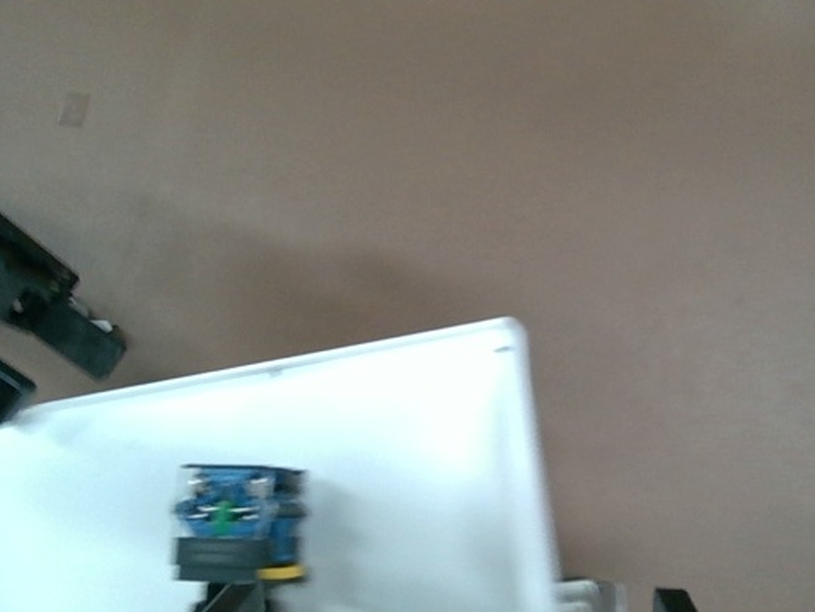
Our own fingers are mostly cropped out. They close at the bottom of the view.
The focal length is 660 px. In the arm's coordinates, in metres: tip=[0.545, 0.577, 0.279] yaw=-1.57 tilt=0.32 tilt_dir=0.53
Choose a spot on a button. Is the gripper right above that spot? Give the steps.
Button: pixel (225, 519)
Going straight down, the gripper lands at: (513, 555)
Error right in the picture ≈ -0.097 m
Error up in the picture ≈ 0.016 m
Picture right, in the arm's axes = (cos(yaw), sin(yaw)) = (cos(-1.57), sin(-1.57)) = (0.001, -1.000)
Picture up, in the arm's axes = (-sin(yaw), cos(yaw)) = (1.000, 0.001)
Move = error right · picture right + error up · picture up = -0.097 · (0.001, -1.000) + 0.016 · (1.000, 0.001) = (0.016, 0.097) m
New position = tip + move = (0.545, 0.577) + (0.016, 0.097) = (0.561, 0.674) m
Length of the move = √(0.016² + 0.097²) = 0.098 m
Lined up (within 0.02 m)? 0.098 ≥ 0.02, so no
